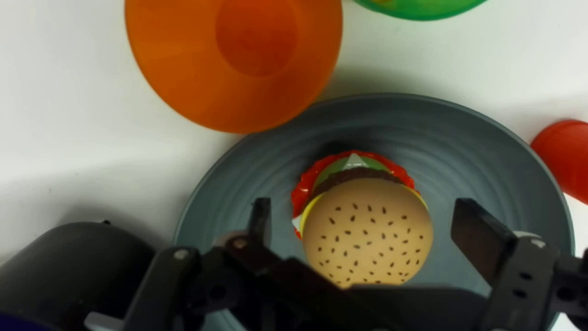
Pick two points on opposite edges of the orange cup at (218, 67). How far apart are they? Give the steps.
Physical size ≈ 7.2 cm
Opposite edges: (139, 67), (334, 67)
Size in the image = 334 - 139 = 195 px
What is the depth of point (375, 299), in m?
0.090
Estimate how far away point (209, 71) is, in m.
0.176
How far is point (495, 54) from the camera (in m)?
0.200
